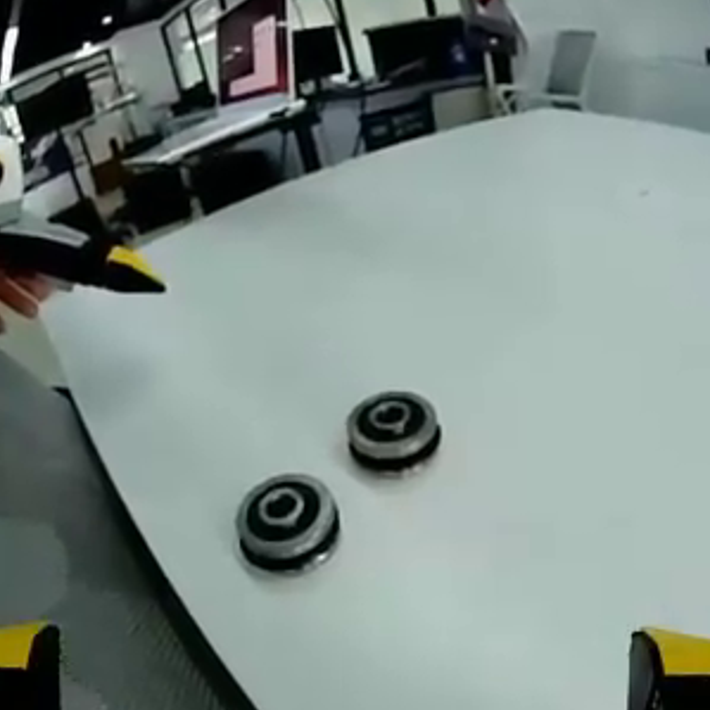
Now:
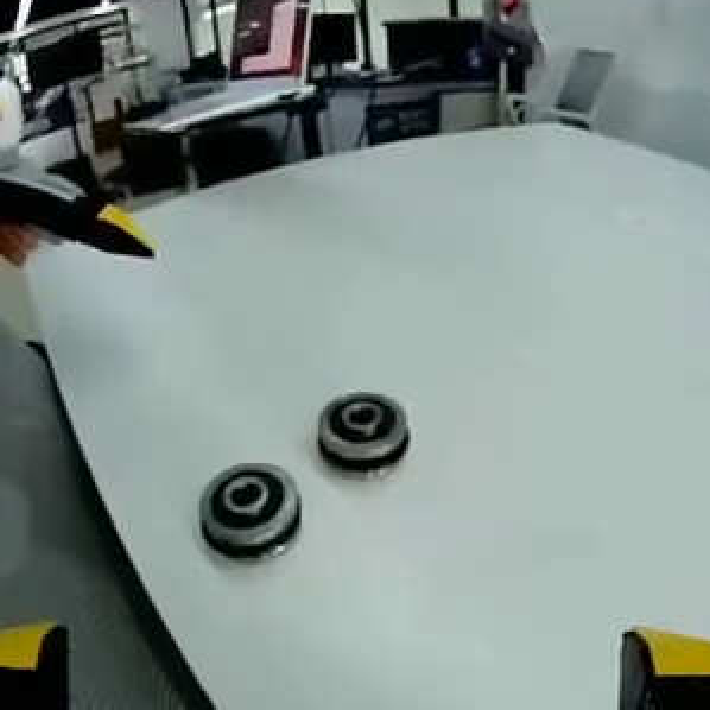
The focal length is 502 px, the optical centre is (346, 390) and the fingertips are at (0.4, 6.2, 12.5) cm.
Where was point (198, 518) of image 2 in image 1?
[235, 535]
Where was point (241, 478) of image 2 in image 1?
[274, 490]
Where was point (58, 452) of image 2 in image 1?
[92, 491]
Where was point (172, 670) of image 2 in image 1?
[223, 693]
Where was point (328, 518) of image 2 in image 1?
[365, 521]
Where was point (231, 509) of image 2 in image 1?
[267, 522]
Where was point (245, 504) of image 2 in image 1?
[281, 516]
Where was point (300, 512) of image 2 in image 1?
[338, 519]
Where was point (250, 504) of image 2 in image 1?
[286, 516]
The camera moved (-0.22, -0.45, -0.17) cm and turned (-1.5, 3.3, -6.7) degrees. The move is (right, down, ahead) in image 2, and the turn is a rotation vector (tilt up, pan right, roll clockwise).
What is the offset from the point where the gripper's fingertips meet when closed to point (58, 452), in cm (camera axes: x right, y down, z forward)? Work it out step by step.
Match in image 1: (92, 491)
Lens distortion: too large to triangulate
Depth by eye: about 26.8 cm
Right of the camera: about -17.5 cm
Down from the camera: about 3.8 cm
Offset = (right, down, depth) - fingertips = (-17.5, 3.8, 26.8) - (0.4, 6.2, 12.5) = (-17.9, -2.4, 14.3) cm
Would closing now pinch that exact spot? no
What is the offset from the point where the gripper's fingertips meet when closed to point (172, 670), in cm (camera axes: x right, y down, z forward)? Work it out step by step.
Match in image 1: (223, 693)
Lens distortion: too large to triangulate
Depth by eye: about 17.1 cm
Right of the camera: about -7.0 cm
Down from the camera: about 11.3 cm
Offset = (right, down, depth) - fingertips = (-7.0, 11.3, 17.1) - (0.4, 6.2, 12.5) = (-7.4, 5.1, 4.6) cm
Would closing now pinch that exact spot? no
